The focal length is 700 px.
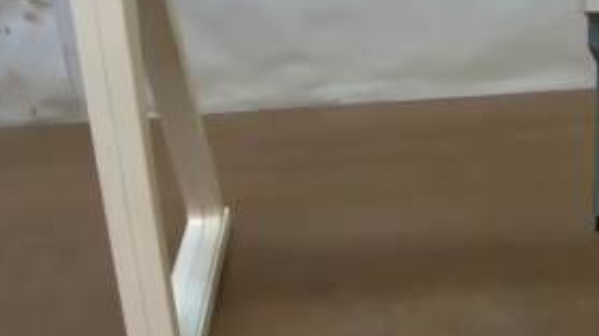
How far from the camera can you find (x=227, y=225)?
445 mm

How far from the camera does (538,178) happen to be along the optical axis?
0.474 m

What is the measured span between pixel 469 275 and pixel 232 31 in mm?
306

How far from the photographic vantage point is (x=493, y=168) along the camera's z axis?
492 mm

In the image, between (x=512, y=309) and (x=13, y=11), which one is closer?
(x=512, y=309)

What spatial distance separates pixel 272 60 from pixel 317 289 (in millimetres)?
262

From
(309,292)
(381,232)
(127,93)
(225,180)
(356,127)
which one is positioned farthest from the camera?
(356,127)

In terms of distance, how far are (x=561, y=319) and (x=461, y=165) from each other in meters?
0.170

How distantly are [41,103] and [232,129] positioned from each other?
0.174m

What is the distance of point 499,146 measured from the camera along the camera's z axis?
0.520 metres

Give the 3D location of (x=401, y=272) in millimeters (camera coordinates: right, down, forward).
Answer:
(60, 61, 401)

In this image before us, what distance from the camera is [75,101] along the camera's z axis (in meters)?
0.628

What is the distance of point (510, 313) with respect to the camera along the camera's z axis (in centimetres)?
35.9

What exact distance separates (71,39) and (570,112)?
0.416 metres

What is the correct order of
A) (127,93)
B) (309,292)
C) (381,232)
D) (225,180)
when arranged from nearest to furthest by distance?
(127,93) < (309,292) < (381,232) < (225,180)

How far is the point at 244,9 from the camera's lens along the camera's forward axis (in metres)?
0.585

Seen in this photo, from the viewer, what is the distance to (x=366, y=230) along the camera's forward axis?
1.450ft

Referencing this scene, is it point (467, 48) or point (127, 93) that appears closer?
point (127, 93)

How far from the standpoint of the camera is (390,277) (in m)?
0.398

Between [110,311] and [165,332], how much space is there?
0.101m

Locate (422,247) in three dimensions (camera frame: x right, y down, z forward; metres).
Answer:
(0.075, 0.048, 0.419)

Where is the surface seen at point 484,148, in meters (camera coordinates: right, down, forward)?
(0.140, -0.014, 0.519)

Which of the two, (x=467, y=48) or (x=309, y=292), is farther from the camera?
(x=467, y=48)
